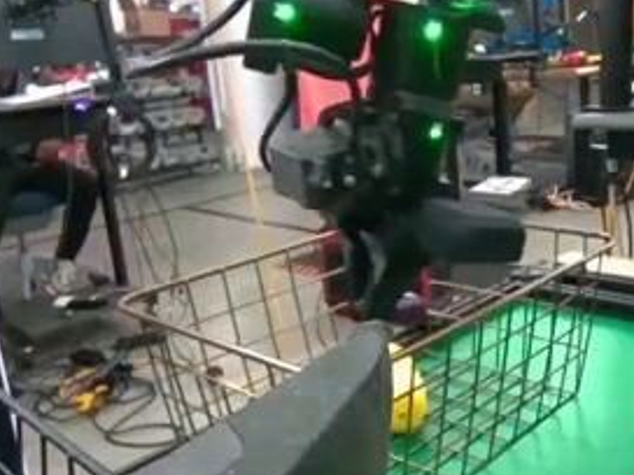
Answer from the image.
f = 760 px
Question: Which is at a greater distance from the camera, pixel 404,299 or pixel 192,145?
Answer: Pixel 192,145 is the more distant one.

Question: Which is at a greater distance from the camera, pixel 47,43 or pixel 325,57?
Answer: Pixel 47,43 is the more distant one.

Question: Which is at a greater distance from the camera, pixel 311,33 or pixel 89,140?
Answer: Pixel 89,140 is the more distant one.

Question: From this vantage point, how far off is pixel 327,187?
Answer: It's 43.2 centimeters away.

